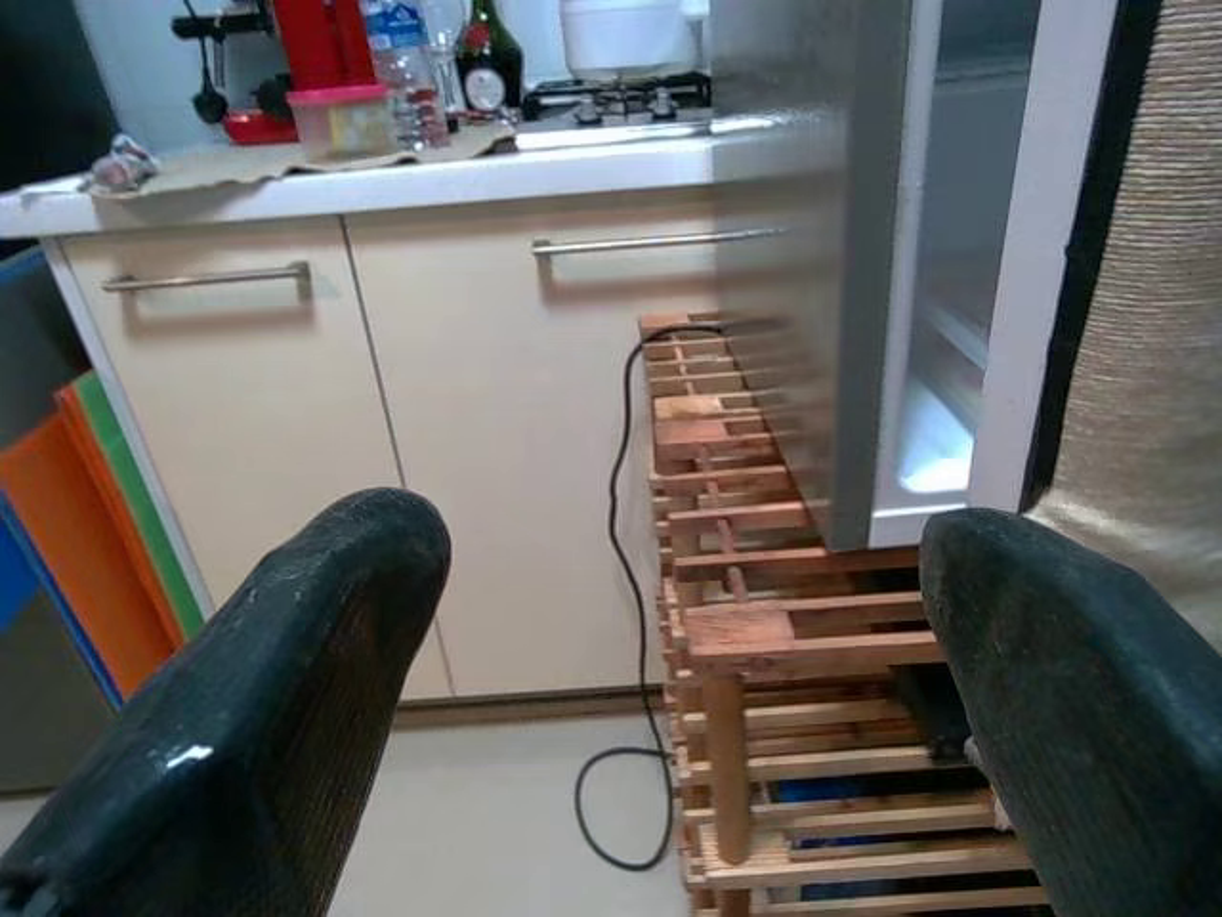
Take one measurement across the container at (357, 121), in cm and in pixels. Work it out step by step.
Actual span ≈ 9.4 cm
Opposite edges: (298, 128), (391, 117)
Span in pixels = √((391 - 298)² + (128 - 117)²) = 94 px
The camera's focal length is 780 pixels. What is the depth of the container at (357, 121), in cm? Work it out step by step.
Depth = focal length · actual span / span in pixels = 780 · 9.4 / 94 = 78.0 cm
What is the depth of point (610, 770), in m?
1.033
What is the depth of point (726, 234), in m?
0.687
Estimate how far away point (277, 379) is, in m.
0.844
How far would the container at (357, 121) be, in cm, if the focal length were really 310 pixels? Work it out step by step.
Depth = focal length · actual span / span in pixels = 310 · 9.4 / 94 = 31.0 cm
